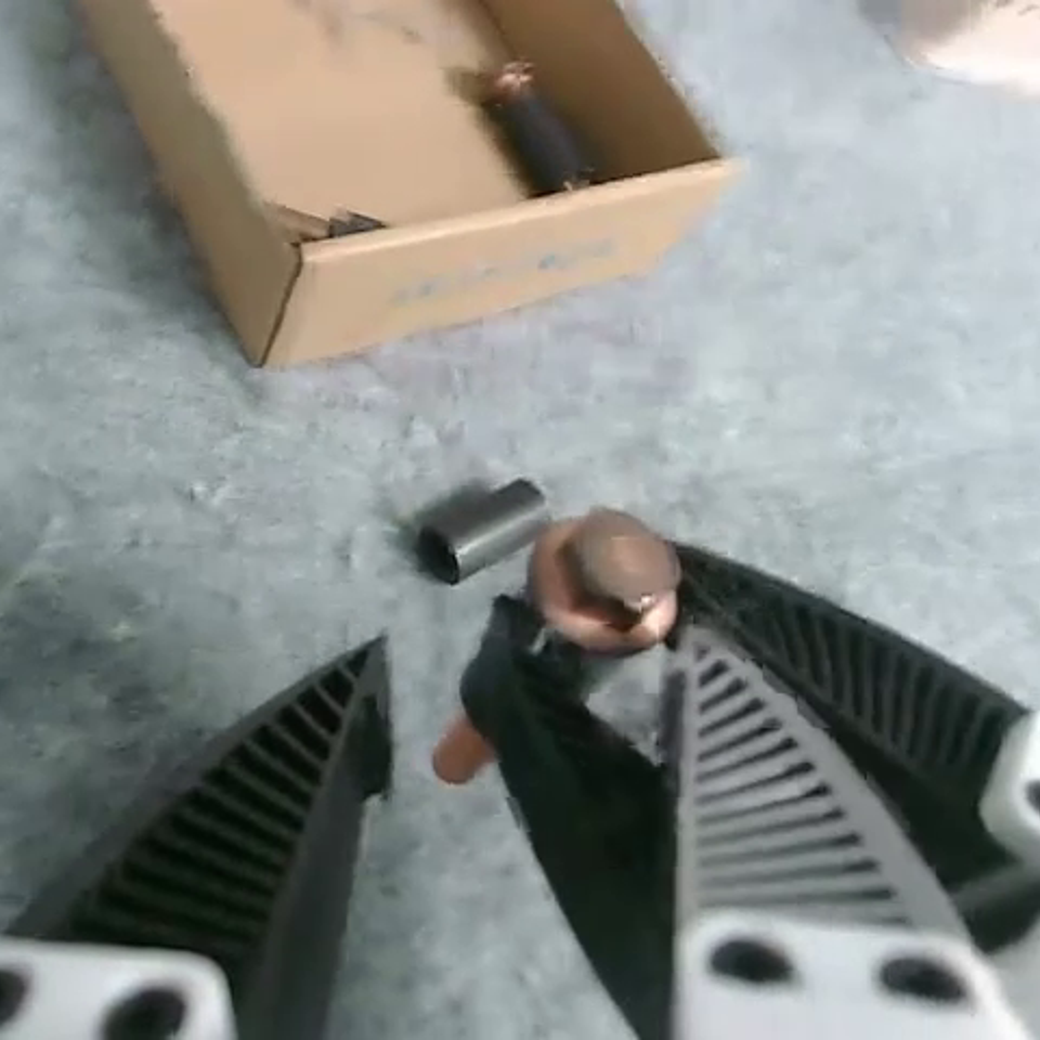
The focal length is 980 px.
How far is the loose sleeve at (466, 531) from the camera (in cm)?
23.3
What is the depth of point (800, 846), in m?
0.087
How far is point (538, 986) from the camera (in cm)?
19.7
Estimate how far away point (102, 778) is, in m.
0.185
